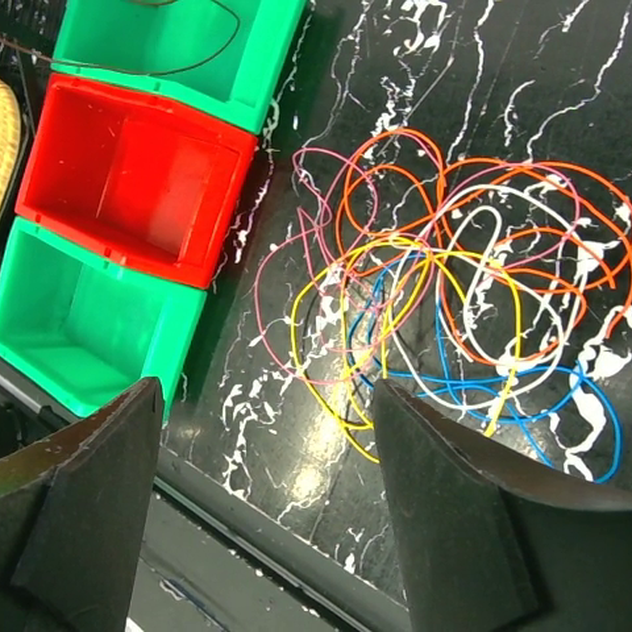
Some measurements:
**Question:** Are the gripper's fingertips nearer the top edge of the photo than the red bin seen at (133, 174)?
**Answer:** No.

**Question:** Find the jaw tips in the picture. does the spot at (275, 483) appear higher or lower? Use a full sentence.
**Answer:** In the picture, the spot at (275, 483) appears lower than the jaw tips.

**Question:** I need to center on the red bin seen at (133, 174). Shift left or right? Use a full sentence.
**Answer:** Measured against the claw, the red bin seen at (133, 174) lies left.

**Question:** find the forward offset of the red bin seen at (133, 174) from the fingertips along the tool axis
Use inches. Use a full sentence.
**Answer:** Along the tool axis, the red bin seen at (133, 174) sits beyond the tool tip by 12.8 in.

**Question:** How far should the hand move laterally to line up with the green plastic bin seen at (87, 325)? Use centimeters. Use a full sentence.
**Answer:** The left/right gap between the gripper fingers and the green plastic bin seen at (87, 325) measures 17.7 cm left.

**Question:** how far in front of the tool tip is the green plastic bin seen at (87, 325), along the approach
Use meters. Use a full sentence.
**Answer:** Along the tool axis, the green plastic bin seen at (87, 325) sits beyond the tool tip by 0.239 m.

